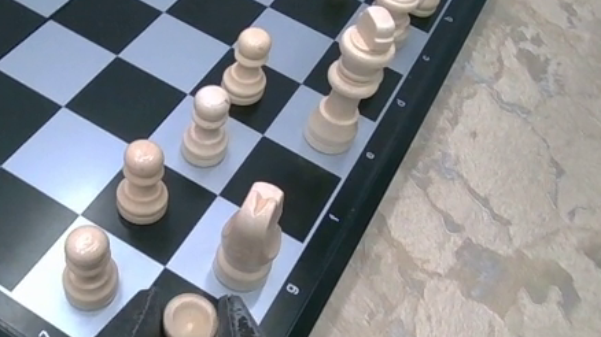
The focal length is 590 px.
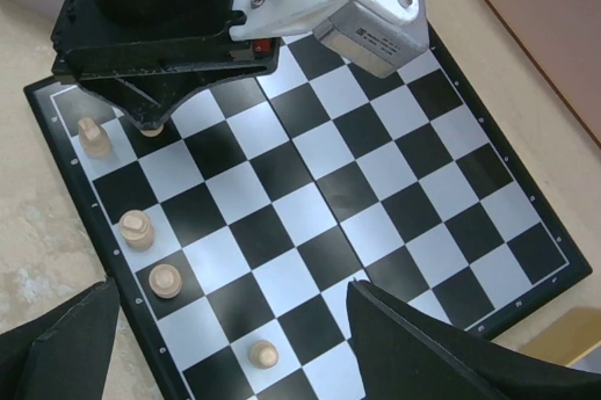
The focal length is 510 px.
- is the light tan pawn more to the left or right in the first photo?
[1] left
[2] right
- [1] left
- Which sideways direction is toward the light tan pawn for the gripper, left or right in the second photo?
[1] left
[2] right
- [1] left
